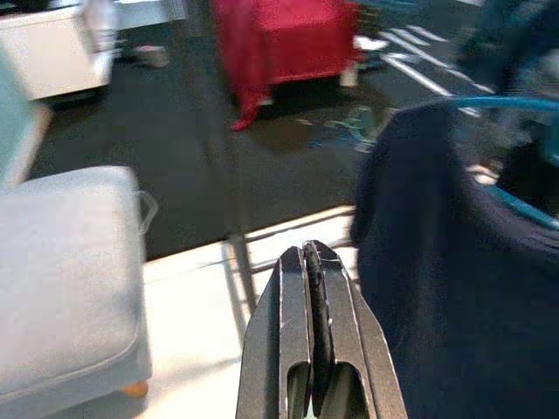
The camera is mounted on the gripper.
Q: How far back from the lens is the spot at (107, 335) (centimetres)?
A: around 55.8 centimetres
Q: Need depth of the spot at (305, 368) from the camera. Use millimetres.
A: around 67 millimetres
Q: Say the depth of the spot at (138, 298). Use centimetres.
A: around 64.0 centimetres
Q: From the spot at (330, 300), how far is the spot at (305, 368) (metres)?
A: around 0.017 metres
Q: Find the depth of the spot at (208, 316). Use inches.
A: around 37.8 inches
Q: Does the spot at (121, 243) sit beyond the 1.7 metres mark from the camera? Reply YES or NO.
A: NO
